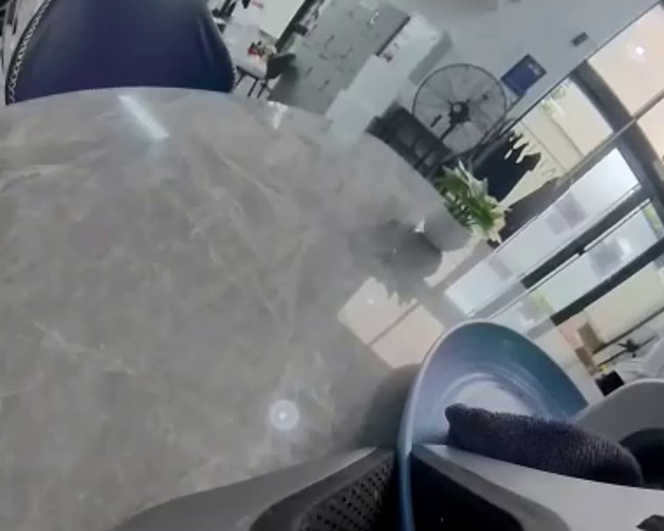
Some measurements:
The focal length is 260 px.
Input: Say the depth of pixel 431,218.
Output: 293 millimeters
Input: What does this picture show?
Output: A tilted view of a shiny grey marbled table in a bright room, with a gripper at the bottom edge by a blue dish and a dark cloth-like item, and a potted plant and a large fan further back.
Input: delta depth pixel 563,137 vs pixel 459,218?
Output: 2006 millimeters
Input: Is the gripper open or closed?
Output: It looks closed on the dish's rim.
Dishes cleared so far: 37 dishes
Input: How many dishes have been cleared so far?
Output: 37 dishes
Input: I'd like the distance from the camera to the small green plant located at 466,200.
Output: 265 millimeters
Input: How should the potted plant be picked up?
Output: By its pot, keeping it upright.
